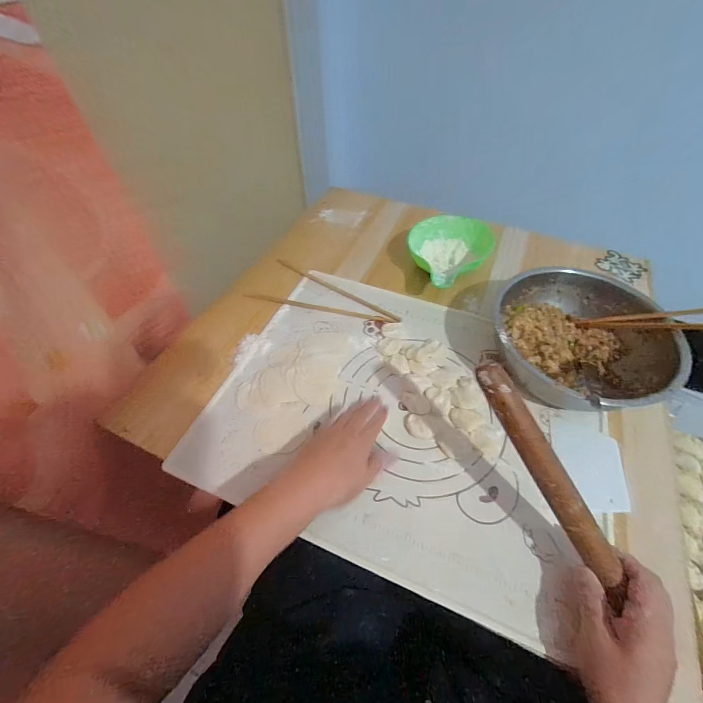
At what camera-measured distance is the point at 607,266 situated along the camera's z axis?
65.4cm

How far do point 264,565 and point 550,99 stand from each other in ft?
3.871

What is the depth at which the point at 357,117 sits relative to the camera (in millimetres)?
1077

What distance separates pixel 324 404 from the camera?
46.4cm

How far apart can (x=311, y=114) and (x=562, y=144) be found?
0.711 meters

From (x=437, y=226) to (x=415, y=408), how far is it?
395mm

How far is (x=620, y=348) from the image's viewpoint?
1.635ft

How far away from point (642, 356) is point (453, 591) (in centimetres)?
40.5

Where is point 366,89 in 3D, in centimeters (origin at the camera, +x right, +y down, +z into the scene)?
(4.7, -81.4, 105.7)

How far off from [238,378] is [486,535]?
0.364 m

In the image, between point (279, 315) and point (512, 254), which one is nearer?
point (279, 315)

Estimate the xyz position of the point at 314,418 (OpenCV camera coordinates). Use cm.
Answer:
(-5.0, 8.9, 45.1)

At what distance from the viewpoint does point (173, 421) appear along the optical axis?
466 millimetres

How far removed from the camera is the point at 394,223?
0.728 meters

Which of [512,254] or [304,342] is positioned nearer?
[304,342]

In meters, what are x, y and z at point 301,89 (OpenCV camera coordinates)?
(-0.145, -0.766, 0.993)

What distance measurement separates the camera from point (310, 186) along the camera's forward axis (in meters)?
1.160

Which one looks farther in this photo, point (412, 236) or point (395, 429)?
point (412, 236)

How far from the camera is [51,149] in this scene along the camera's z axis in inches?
14.73

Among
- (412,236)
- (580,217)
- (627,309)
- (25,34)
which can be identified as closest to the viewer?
(25,34)

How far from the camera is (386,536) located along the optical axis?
14.51 inches

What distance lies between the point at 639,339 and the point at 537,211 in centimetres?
67.2

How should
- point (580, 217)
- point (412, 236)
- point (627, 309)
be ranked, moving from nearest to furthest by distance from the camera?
point (627, 309)
point (412, 236)
point (580, 217)
